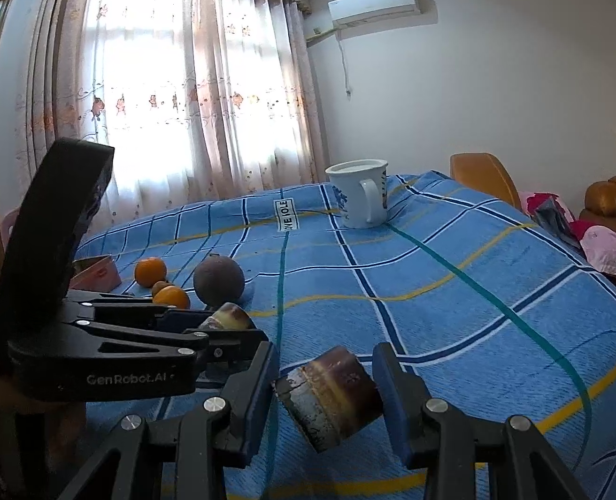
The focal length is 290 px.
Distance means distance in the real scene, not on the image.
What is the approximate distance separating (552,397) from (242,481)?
0.15 metres

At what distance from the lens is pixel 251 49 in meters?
1.77

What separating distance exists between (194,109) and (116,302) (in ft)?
5.29

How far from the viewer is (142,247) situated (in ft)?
1.82

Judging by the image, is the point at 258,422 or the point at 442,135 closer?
the point at 258,422

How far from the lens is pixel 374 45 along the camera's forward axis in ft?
6.84

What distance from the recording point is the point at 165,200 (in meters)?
1.40

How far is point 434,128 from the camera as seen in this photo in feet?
6.97

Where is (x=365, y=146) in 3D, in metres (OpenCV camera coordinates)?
(0.512, -0.964, 2.500)

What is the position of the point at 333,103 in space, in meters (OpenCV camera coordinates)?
(0.226, -1.398, 2.489)

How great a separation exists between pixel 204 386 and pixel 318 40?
3052 mm

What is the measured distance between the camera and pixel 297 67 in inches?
87.01

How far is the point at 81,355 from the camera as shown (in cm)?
7.4

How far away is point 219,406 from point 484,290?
0.620 ft

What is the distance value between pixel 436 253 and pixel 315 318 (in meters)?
0.14

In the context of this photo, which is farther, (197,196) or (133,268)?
(197,196)

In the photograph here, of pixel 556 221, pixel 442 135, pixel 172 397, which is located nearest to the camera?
pixel 172 397

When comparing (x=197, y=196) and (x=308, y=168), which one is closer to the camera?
(x=197, y=196)

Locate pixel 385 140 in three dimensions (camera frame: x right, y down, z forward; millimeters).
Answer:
(675, -997, 2388)

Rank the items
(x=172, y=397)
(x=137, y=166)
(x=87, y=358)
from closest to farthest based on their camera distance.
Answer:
(x=87, y=358)
(x=172, y=397)
(x=137, y=166)

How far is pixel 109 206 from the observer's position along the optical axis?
1117 mm

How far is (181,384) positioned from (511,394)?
150mm

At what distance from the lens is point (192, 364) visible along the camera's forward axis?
0.339 ft
